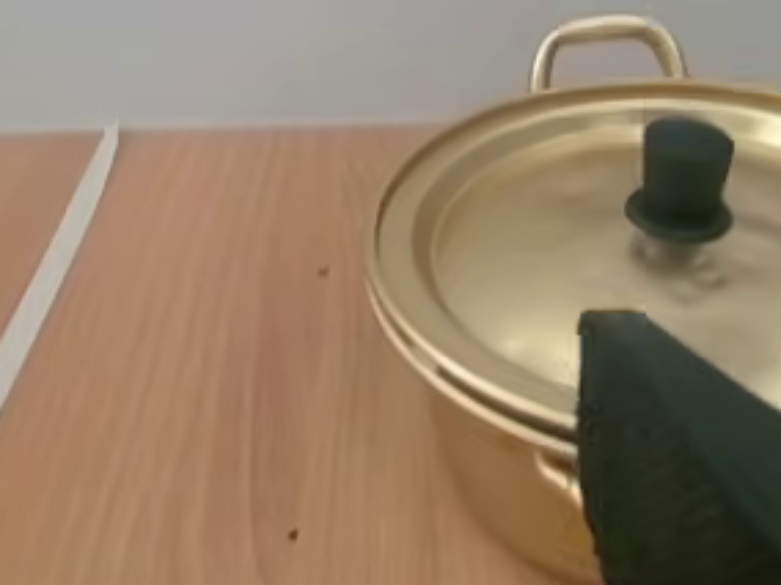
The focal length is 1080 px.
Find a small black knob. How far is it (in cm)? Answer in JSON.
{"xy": [683, 177], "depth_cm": 27.3}
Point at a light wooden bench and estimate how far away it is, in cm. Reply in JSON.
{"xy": [218, 443], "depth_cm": 32.5}
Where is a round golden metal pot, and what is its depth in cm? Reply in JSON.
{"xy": [499, 479], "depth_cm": 26.3}
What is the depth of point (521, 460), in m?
0.248
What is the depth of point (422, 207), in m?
0.310
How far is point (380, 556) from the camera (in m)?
0.286
